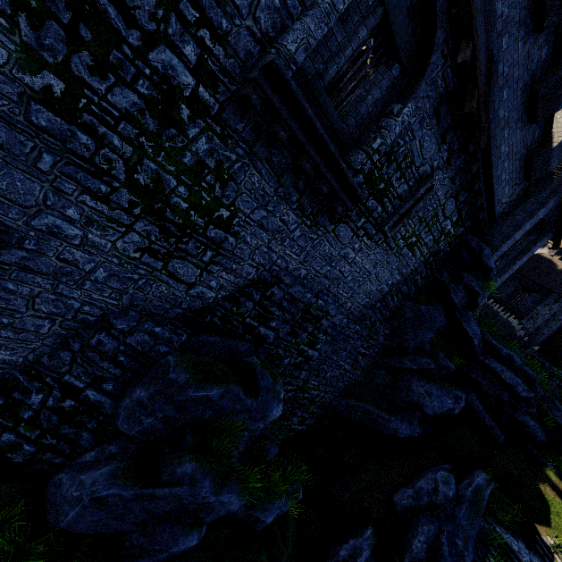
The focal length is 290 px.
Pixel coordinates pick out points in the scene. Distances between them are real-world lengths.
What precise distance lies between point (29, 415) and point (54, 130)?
6409 mm

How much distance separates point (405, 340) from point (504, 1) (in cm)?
1213

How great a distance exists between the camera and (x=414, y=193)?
953 cm

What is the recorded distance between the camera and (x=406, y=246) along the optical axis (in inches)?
445

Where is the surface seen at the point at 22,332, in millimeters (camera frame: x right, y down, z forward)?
(-5606, 1128, 6186)

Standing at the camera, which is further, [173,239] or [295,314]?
[295,314]

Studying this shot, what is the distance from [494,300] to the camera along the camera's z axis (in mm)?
23847

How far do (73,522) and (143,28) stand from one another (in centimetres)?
936

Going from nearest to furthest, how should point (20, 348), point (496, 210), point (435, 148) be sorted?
point (20, 348) < point (435, 148) < point (496, 210)

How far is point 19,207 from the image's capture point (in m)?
4.91

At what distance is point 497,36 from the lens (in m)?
7.02

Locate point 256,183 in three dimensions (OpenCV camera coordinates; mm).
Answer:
(-559, -2288, 6740)

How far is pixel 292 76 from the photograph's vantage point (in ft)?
20.1

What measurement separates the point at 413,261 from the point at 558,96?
6526 millimetres

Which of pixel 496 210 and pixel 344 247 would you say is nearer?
pixel 344 247

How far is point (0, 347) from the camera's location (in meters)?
6.14

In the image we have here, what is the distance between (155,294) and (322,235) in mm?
5019

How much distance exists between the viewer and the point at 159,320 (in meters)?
7.53

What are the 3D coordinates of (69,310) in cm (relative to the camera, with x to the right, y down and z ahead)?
(-474, 66, 638)

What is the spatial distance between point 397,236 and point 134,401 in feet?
32.0

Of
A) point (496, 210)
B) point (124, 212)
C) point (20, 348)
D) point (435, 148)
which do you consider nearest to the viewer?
point (124, 212)

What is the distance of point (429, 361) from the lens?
1467 cm

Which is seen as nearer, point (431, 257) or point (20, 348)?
point (20, 348)
